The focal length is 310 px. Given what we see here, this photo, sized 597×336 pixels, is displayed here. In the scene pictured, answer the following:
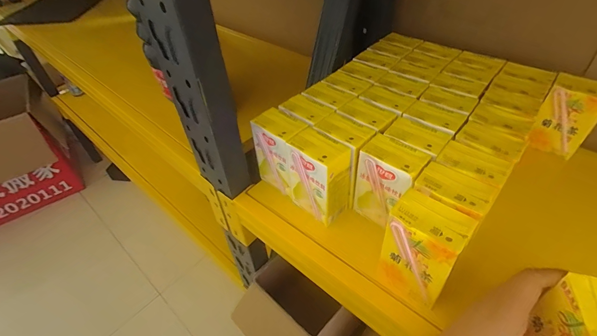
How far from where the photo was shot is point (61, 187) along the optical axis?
1299mm

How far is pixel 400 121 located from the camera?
14.53 inches

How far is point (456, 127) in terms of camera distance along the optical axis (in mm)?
354

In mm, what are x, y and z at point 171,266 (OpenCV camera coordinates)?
(-645, 501, 1591)

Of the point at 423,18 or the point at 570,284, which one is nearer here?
the point at 570,284

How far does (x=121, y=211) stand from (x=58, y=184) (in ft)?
0.99

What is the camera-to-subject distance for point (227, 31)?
0.55 meters

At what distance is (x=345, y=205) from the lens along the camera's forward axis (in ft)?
1.30

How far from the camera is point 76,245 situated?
1.42 m

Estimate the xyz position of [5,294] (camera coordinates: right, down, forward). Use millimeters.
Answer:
(-1126, 486, 1210)

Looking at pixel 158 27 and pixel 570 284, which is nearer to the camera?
pixel 570 284

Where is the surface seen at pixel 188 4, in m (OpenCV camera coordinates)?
(-0.096, -0.144, 0.272)

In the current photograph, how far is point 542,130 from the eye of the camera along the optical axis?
445mm

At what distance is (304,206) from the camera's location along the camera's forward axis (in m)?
0.39

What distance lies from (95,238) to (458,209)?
164.2 centimetres

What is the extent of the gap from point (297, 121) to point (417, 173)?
0.15 m

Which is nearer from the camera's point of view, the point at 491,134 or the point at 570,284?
the point at 570,284

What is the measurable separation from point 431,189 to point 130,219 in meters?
1.60

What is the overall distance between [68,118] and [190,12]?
1.35 meters

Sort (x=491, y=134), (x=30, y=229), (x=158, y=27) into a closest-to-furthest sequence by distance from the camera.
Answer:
(x=158, y=27) < (x=491, y=134) < (x=30, y=229)

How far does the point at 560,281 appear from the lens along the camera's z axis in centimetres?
23.3

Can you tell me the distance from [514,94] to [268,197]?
356 mm

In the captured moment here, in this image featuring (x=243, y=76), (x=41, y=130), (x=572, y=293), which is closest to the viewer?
(x=572, y=293)
